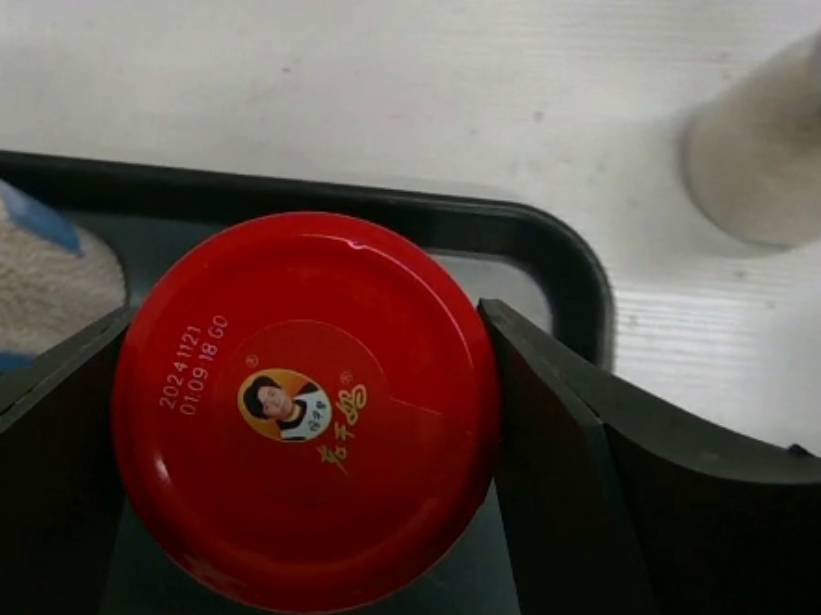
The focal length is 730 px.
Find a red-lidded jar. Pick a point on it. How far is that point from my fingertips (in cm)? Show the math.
Where the fingertips would meet: pixel (311, 320), depth ≈ 14.9 cm
Red-lidded jar: pixel (305, 387), depth ≈ 11.6 cm
Forward = object depth - fingertip depth = 11.6 - 14.9 = -3.3 cm
Right of the fingertips ≈ 0.0 cm
Down from the fingertips ≈ 0.6 cm
Distance = sqrt(forward^2 + right^2 + down^2) = sqrt((-3.3)^2 + 0.0^2 + 0.6^2) = 3.4 cm
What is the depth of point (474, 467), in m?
0.083
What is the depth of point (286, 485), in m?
0.114
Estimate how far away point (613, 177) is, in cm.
28.1
